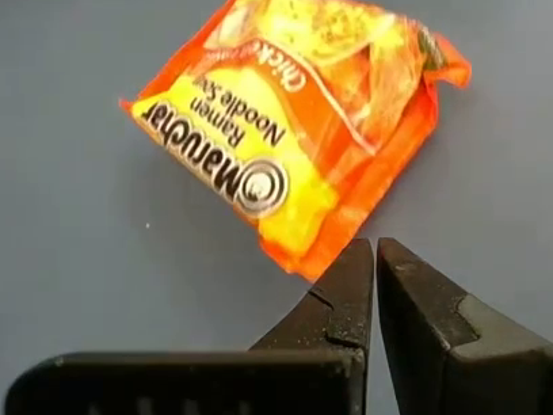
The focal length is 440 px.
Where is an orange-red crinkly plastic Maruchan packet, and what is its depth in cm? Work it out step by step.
Pixel: (289, 105)
Opposite edges: (218, 192), (385, 11)
Apparent span = √((385 - 218)² + (192 - 11)²) = 246 px
Real span ≈ 10.1 cm
Distance from the camera = focal length × real span / apparent span = 440 × 10.1 / 246 = 18.1 cm
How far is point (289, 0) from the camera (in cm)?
20.7
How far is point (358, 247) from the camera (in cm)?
9.8
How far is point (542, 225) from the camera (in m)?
0.17
